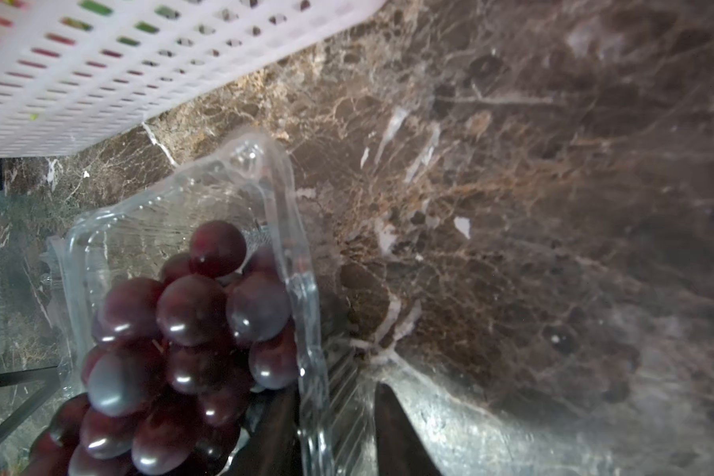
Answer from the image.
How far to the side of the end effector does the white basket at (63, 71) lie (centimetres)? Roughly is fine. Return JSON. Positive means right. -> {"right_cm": -10}
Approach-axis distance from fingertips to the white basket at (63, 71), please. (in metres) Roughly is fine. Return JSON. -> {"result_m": 0.06}
